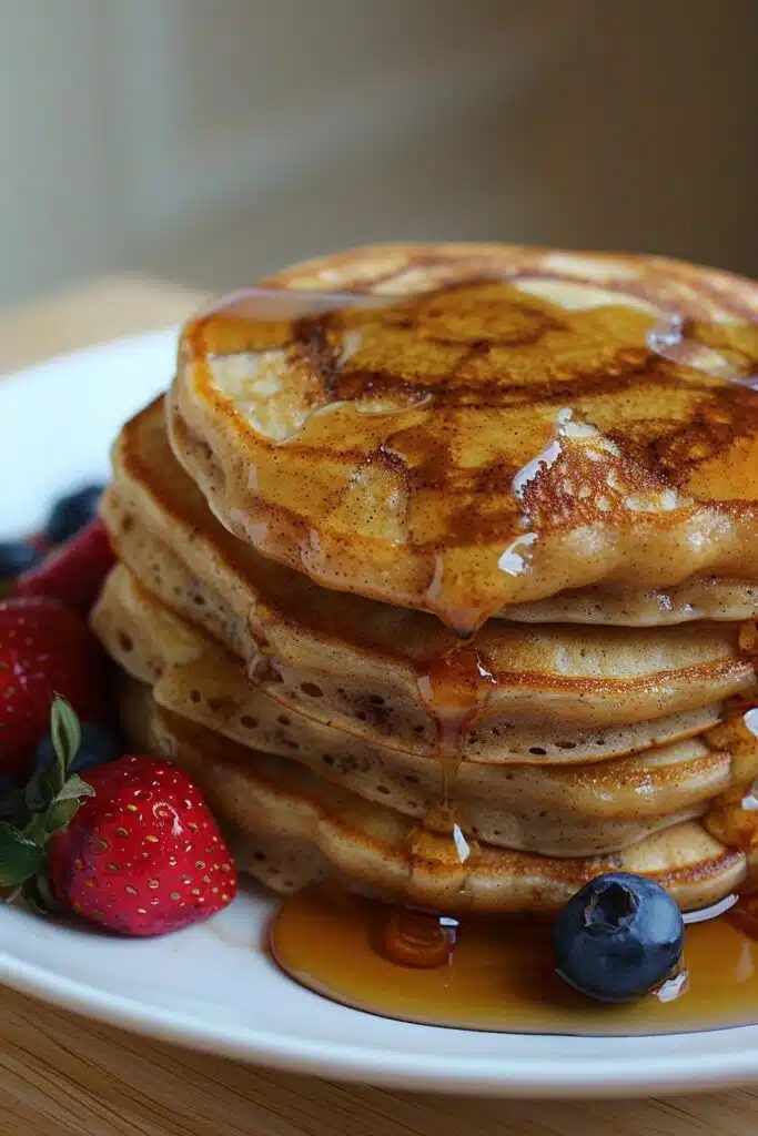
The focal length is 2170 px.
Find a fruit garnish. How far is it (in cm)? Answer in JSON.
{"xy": [141, 851], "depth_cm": 29.3}
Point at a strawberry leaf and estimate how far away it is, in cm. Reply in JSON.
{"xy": [63, 737], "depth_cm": 30.5}
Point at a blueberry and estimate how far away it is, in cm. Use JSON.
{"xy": [617, 937], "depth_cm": 28.0}
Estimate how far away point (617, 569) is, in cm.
28.7
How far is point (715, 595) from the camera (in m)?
0.293
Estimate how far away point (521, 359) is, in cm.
31.5
